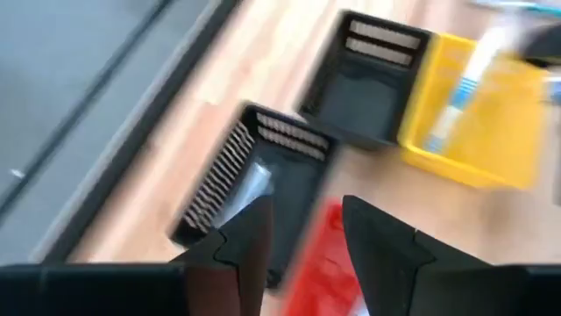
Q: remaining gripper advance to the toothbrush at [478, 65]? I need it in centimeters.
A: 21.2
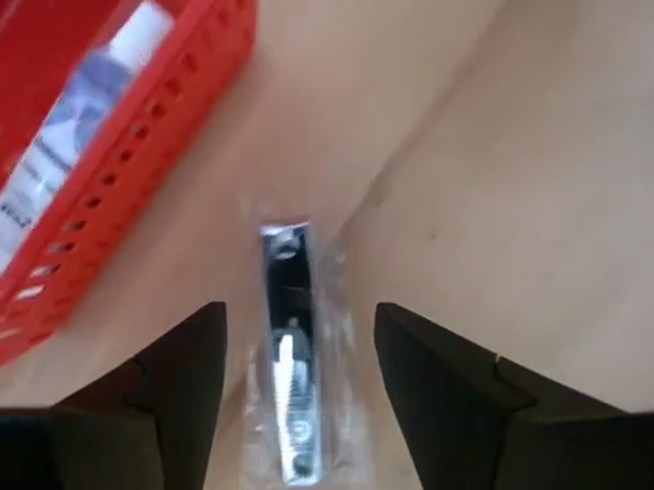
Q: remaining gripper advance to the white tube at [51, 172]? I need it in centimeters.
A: 4.3
